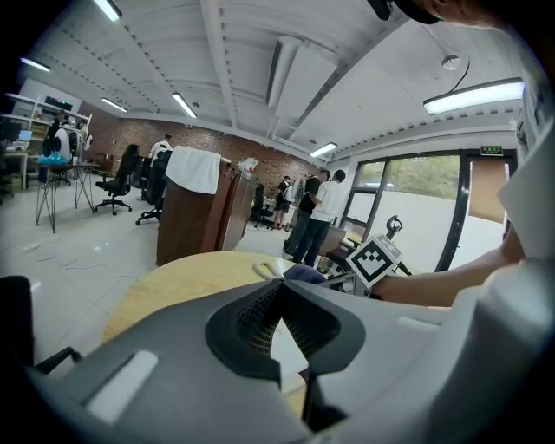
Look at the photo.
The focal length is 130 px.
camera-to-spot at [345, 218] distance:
11.0 ft
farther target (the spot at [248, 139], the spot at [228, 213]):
the spot at [248, 139]
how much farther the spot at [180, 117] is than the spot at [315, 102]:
3.8 ft
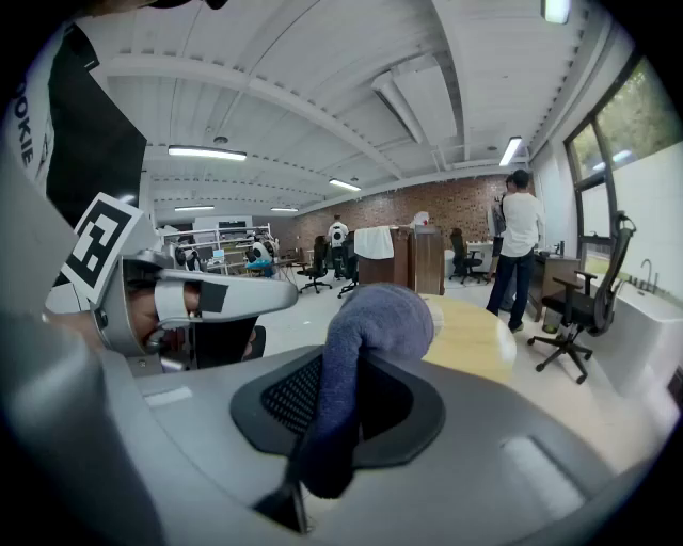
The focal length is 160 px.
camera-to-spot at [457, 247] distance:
9.7 ft
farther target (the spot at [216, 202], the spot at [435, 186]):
the spot at [216, 202]
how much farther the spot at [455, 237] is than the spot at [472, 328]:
8.5 ft
